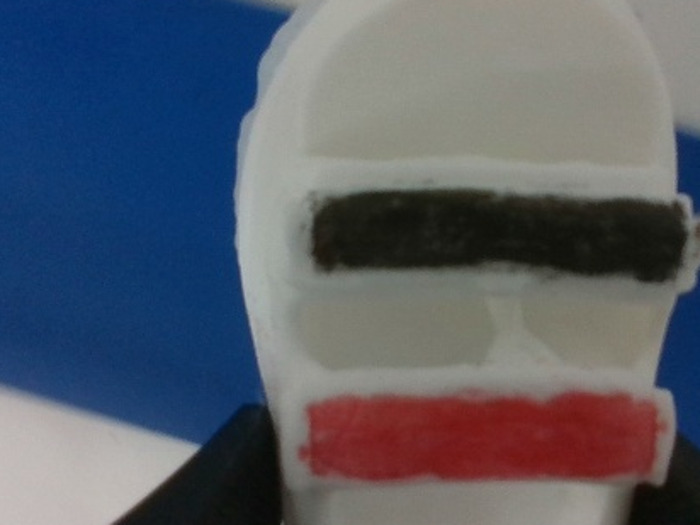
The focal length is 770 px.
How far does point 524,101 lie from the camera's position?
9.0 centimetres

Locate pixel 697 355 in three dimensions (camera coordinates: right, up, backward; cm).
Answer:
(7.6, -2.0, -16.5)

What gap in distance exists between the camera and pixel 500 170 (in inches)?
3.36

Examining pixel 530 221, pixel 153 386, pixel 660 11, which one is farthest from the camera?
pixel 153 386

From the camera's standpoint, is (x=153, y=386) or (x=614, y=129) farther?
(x=153, y=386)

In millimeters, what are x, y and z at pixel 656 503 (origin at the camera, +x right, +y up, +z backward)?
(38, -30, -94)

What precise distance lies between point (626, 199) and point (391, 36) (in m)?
0.033

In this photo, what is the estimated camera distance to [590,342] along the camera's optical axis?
88mm

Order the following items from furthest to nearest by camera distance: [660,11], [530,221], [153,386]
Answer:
[153,386], [660,11], [530,221]

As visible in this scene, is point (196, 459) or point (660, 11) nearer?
point (196, 459)

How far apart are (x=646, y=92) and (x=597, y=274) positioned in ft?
0.269

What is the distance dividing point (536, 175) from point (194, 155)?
0.096 metres

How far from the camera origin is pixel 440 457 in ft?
0.271

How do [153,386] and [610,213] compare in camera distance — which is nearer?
[610,213]

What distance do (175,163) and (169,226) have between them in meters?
0.014

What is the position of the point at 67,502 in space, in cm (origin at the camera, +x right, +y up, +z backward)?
(-6.8, -5.8, -19.1)

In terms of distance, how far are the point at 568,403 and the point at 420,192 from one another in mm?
28

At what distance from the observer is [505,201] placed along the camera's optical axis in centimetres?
8.2

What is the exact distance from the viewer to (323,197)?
0.275ft

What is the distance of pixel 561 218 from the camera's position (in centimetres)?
8.2

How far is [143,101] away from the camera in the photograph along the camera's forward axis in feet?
0.529

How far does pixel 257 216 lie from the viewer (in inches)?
4.05

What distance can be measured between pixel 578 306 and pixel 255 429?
4.7 centimetres
